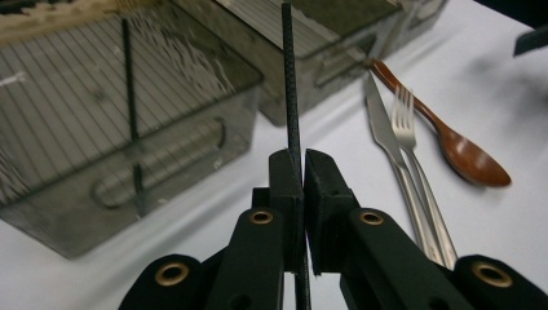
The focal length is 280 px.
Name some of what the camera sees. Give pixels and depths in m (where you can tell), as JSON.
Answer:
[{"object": "thin black chopstick", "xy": [288, 78]}, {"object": "metal fork", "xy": [407, 122], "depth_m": 0.285}]

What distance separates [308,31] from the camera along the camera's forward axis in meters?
0.35

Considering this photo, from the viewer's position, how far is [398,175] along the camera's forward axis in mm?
242

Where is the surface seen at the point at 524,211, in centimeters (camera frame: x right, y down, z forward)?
(21.8, 4.9, 24.2)

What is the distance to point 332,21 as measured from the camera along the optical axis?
348 millimetres

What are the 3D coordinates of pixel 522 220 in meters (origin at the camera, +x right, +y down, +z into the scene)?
(0.212, 0.055, 0.237)

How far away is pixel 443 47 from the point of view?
0.38m

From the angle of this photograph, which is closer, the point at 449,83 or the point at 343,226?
the point at 343,226

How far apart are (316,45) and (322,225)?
30.4cm

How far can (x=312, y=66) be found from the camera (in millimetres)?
216

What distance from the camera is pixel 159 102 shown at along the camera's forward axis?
10.08 inches

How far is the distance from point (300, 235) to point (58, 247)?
5.97 inches

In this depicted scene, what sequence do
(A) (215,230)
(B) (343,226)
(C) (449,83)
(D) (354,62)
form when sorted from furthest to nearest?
1. (C) (449,83)
2. (D) (354,62)
3. (A) (215,230)
4. (B) (343,226)

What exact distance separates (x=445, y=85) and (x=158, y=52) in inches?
12.88

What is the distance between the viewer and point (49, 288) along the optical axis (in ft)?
0.54

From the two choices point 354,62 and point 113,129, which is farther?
point 354,62

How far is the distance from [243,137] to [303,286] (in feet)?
0.48

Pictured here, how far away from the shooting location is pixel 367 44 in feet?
0.87
